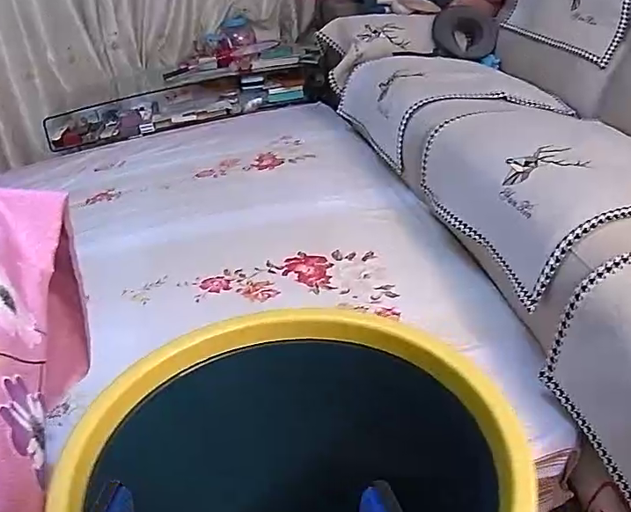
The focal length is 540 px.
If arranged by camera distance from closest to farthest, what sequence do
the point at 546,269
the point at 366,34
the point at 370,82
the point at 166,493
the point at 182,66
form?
the point at 166,493, the point at 546,269, the point at 370,82, the point at 366,34, the point at 182,66

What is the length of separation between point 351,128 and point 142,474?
192.2 centimetres

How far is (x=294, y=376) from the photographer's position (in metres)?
0.33

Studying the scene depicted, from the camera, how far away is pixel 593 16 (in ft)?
4.61

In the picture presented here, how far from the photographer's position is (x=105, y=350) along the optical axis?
3.470ft

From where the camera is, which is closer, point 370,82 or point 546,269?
point 546,269

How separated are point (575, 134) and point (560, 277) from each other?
0.49 metres

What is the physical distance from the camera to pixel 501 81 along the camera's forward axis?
1572mm

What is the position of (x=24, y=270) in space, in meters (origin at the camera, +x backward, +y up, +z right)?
(-0.387, -0.004, -0.229)

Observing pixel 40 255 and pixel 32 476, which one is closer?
pixel 32 476

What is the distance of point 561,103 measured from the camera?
5.036 feet

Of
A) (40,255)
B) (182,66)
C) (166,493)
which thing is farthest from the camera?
(182,66)

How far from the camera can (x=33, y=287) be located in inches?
14.84

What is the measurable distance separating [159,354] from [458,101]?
1262mm

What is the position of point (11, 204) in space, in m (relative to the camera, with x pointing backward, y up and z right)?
(-0.417, 0.055, -0.258)

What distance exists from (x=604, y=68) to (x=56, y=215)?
151.7 cm

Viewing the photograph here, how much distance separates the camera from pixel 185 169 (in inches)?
74.41

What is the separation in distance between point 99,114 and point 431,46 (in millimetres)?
1478

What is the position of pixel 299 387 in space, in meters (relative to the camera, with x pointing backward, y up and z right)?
(-0.330, -0.081, -0.009)

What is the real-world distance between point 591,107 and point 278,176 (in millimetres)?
1008

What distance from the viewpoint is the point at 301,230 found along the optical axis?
1.42 m

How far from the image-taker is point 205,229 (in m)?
1.48

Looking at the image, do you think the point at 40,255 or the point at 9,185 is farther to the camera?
the point at 9,185
